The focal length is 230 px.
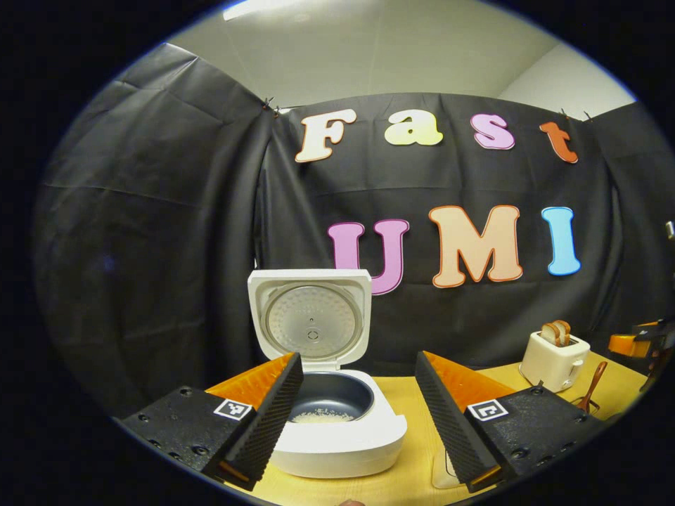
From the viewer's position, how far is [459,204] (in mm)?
673

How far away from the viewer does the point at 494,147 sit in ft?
2.057

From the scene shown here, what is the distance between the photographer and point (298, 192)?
90.8 centimetres

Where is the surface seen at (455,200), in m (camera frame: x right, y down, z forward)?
(0.404, -0.208, 0.678)

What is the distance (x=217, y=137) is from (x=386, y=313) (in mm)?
978

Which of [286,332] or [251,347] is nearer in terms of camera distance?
[286,332]

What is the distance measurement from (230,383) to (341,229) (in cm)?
77.1

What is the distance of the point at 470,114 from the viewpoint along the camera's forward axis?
2.169 ft

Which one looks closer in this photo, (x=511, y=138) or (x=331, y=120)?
(x=511, y=138)

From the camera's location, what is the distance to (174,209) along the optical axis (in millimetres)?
514

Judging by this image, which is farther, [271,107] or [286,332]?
[271,107]

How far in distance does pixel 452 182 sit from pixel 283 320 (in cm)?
72.7

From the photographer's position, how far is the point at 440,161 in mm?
709

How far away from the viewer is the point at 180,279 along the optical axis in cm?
53.4

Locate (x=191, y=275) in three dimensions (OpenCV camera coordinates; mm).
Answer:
(-447, 74, 579)

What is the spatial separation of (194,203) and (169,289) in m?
0.306

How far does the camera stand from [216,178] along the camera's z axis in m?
0.687

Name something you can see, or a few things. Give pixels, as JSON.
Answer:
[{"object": "white rice cooker", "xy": [333, 422]}]
